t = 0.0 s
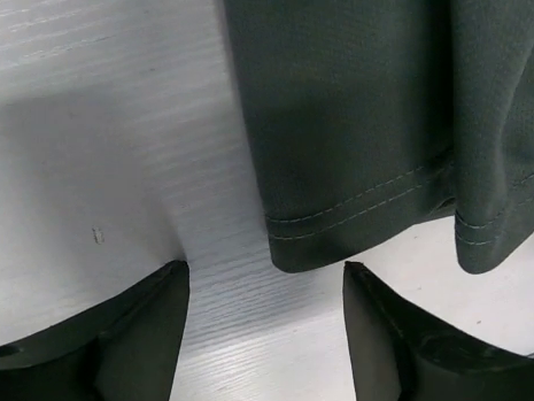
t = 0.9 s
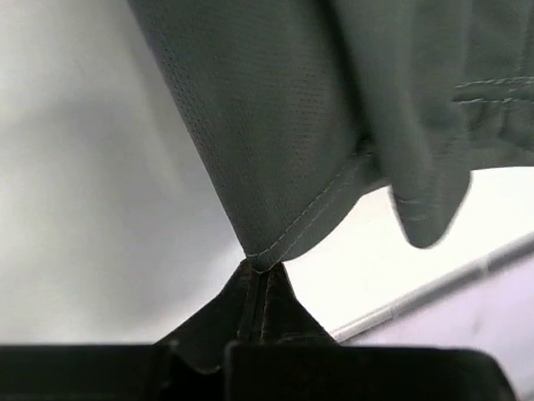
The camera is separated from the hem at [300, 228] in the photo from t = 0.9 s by 14.6 cm.
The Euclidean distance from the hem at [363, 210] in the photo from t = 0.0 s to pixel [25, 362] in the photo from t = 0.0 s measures 10.7 cm.
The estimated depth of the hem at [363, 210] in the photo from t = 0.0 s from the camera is 14.6 cm.
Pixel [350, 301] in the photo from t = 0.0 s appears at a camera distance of 12.7 cm.
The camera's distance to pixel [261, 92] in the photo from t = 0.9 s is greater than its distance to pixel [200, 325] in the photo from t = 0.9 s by 3.6 cm.
